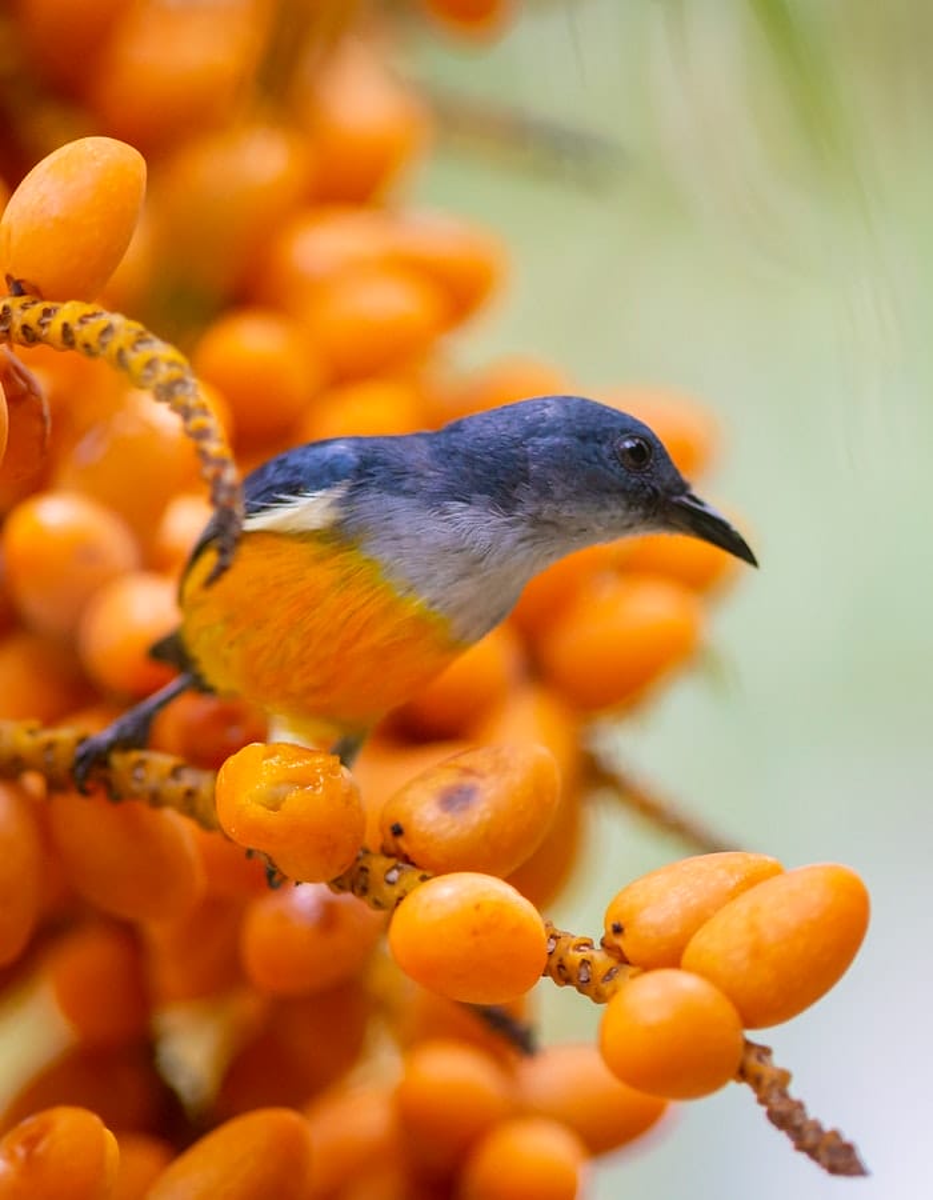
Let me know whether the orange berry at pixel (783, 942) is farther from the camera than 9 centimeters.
yes

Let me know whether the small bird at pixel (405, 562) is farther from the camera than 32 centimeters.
no

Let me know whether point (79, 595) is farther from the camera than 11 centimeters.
yes

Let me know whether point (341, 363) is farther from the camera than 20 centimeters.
yes

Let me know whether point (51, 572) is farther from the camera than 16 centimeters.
yes

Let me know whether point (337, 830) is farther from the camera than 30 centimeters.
no

